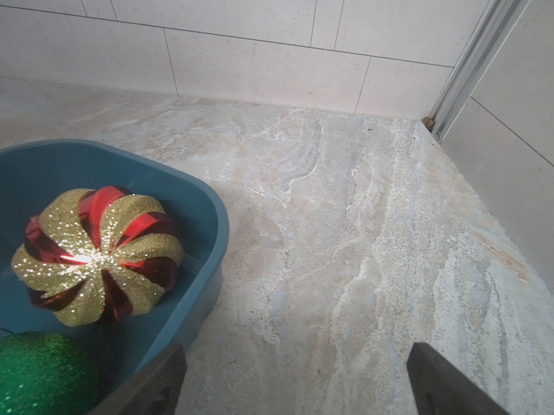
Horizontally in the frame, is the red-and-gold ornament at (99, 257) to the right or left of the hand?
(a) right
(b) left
b
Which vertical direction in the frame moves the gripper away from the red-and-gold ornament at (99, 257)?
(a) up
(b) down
b
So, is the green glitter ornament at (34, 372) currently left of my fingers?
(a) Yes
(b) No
a
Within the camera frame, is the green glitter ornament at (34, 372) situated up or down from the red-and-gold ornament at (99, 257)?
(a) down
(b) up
a
